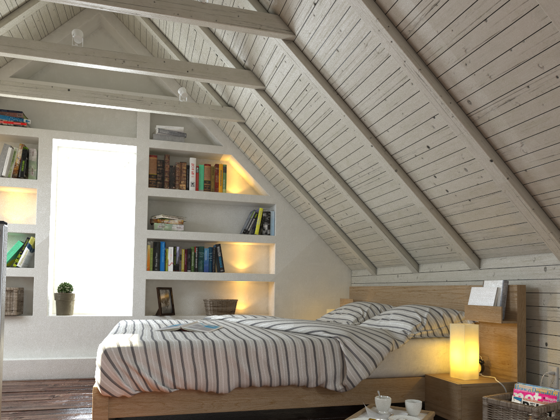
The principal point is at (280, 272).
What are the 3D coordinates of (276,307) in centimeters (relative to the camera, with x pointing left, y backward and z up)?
(3, -401, -29)

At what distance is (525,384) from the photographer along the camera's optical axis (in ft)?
6.82

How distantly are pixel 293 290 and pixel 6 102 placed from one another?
2.68 m

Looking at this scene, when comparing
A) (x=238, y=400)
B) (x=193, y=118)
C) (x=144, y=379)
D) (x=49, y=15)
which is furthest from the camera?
(x=193, y=118)

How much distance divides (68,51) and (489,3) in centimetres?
212

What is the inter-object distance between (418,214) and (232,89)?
1513 mm

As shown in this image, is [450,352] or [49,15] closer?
[450,352]

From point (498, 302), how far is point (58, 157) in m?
3.33

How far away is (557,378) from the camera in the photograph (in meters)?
2.07

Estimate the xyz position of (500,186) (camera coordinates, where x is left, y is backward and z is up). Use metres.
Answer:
(-0.91, -1.98, 0.35)

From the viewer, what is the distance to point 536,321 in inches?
86.4

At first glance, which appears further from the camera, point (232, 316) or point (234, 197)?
point (234, 197)

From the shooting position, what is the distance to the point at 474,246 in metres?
2.52

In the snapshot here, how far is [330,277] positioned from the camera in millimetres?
4149

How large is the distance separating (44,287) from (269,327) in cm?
192

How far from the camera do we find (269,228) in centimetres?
404

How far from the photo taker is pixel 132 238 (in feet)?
12.8

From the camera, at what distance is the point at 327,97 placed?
241 cm

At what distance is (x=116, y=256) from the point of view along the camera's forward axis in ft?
13.2

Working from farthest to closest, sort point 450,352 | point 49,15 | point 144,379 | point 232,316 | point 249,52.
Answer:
point 49,15, point 232,316, point 249,52, point 450,352, point 144,379

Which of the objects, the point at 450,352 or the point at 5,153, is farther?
the point at 5,153

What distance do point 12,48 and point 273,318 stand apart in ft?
6.49

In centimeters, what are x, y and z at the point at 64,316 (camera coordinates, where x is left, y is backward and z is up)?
(160, -358, -33)
